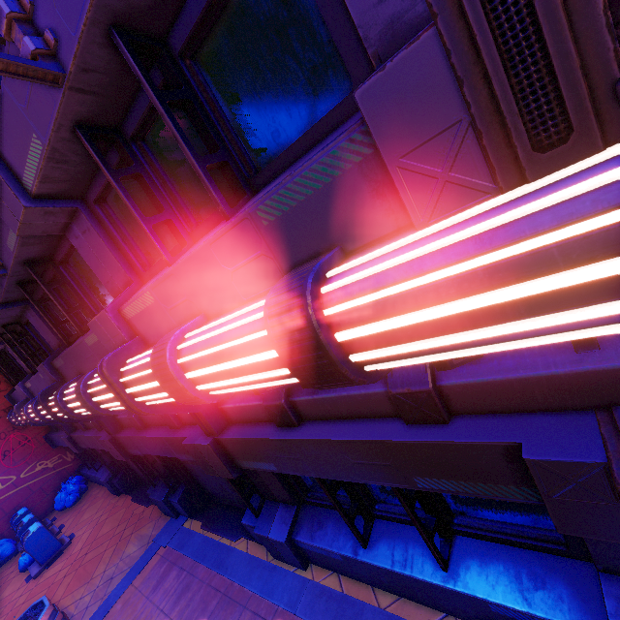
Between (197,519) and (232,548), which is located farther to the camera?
(197,519)

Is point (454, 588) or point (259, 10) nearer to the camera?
point (259, 10)

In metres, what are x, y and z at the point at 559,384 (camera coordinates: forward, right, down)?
(2.14, 1.72, 0.51)

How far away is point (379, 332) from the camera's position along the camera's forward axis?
1634 mm

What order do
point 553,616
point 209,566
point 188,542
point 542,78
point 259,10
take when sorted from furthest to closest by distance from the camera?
point 188,542 → point 209,566 → point 553,616 → point 259,10 → point 542,78

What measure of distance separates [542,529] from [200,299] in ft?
14.7

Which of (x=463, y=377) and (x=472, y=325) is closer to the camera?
(x=472, y=325)

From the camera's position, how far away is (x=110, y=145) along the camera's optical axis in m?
3.52

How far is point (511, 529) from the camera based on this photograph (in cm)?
355

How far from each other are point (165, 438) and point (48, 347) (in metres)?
6.15

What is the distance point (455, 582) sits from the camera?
11.9ft

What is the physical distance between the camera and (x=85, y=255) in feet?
15.8

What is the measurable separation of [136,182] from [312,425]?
146 inches

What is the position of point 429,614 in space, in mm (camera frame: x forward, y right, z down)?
(4035, 1557, 3966)

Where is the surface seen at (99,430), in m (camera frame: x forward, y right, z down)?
(9.35, -6.36, 3.64)

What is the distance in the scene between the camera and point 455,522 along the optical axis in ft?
12.9

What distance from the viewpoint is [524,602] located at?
318 centimetres

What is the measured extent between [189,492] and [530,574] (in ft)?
25.9

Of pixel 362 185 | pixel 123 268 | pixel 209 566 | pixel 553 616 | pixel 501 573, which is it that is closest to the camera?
pixel 362 185

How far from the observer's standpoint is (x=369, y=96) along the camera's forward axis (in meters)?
1.49

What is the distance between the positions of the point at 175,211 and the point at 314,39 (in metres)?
2.21

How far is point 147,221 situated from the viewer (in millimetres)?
3338

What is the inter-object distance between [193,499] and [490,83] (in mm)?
10001
